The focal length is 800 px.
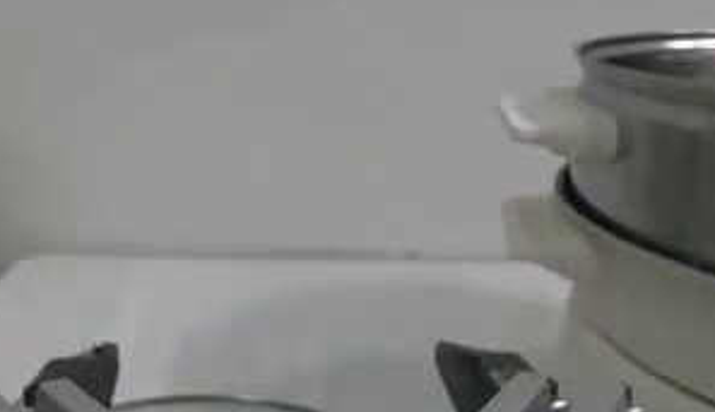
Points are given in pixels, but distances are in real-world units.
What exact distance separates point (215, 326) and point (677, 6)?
1.495 feet

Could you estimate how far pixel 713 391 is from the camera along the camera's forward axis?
0.346m

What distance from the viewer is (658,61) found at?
0.496 metres

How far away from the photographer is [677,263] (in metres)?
0.341

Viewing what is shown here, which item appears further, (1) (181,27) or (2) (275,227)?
(2) (275,227)

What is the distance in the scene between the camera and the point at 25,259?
731 millimetres

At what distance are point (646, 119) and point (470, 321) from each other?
30.5 centimetres

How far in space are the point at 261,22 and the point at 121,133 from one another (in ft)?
0.530

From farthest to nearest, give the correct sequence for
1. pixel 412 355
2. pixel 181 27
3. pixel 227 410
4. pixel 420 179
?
pixel 420 179 → pixel 181 27 → pixel 412 355 → pixel 227 410

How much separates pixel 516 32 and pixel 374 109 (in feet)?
0.438

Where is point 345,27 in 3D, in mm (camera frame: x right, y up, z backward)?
(-12, 152, -680)

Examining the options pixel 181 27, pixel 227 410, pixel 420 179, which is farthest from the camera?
pixel 420 179

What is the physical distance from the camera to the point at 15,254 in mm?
727

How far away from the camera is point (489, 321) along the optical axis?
63.2cm

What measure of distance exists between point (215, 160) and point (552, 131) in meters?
0.394

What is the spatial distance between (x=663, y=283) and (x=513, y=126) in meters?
0.093

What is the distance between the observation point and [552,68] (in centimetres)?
70.1

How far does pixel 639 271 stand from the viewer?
14.39 inches

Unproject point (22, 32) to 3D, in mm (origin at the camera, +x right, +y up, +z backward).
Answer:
(-296, 153, -663)

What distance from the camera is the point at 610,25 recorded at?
2.271 ft

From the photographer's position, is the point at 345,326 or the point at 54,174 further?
the point at 54,174

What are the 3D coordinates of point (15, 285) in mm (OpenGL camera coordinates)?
(-293, -69, -649)

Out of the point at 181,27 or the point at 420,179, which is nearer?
the point at 181,27
